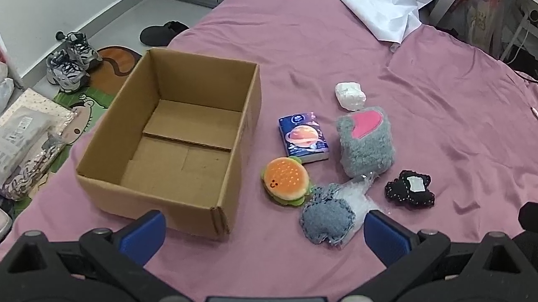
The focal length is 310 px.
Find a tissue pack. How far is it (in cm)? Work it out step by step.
Pixel: (303, 137)
Endpoints: (284, 143), (322, 133)
Apparent span = √((322 - 284)² + (143 - 133)²) = 39 px
Physical span ≈ 5.1 cm
Depth = focal length × physical span / apparent span = 310 × 5.1 / 39 = 40.5 cm
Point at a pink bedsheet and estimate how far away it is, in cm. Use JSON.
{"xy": [463, 124], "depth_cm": 44.5}
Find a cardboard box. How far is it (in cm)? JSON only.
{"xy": [170, 145], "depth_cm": 39.7}
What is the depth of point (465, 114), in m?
0.468
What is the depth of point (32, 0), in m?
0.894
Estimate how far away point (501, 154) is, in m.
0.416
